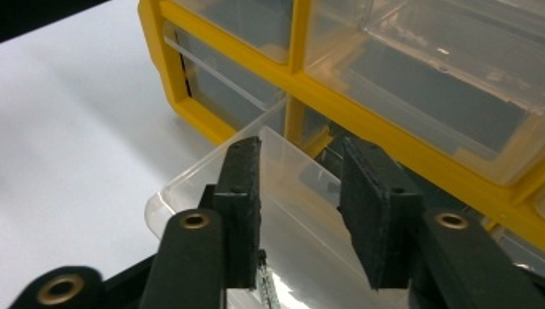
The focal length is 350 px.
The estimated depth of the spot at 382,278 from the camera is 0.075 metres.
Ranking the spot at 184,64 and the small screw near 266,287 by depth, the farther comes out as the spot at 184,64.
The spot at 395,260 and the spot at 484,29 differ in depth, and the closer of them is the spot at 395,260.
The small screw near 266,287 and the spot at 395,260 are 0.173 metres apart.
The real-world distance between the spot at 484,29 and the spot at 382,278 is approximately 0.096 metres.
The spot at 507,54 appears at a camera distance of 0.117 metres.
The z-distance from the camera to the spot at 501,61 is 0.120 metres.
The direct distance between the spot at 422,168 and the spot at 184,64 works out to 0.205 metres.
